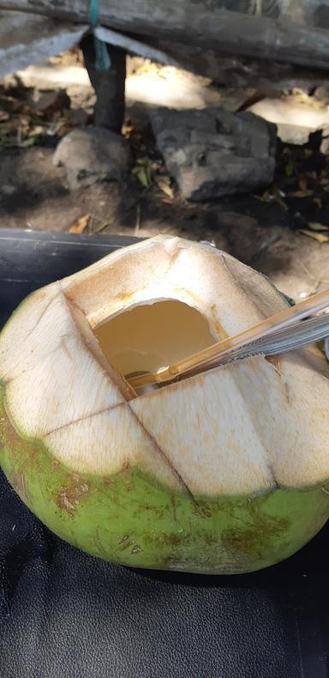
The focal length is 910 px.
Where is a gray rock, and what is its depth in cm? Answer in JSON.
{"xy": [215, 150], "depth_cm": 224.8}
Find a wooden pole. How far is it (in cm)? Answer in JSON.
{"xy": [107, 85], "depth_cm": 224.3}
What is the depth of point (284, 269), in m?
2.104
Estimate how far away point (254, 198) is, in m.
2.249
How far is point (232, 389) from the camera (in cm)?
126.4
